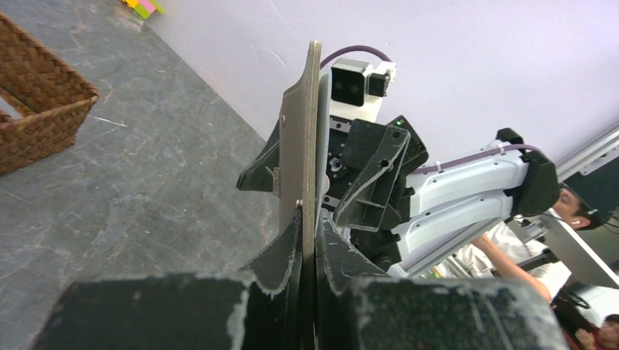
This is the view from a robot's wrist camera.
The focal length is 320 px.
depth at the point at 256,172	28.6 cm
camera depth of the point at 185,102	63.4 cm
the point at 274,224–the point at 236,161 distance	15.2 cm
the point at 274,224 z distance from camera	57.3 cm
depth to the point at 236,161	62.5 cm
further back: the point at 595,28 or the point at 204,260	the point at 595,28
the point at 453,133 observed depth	74.8 cm
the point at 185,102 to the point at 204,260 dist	36.7 cm
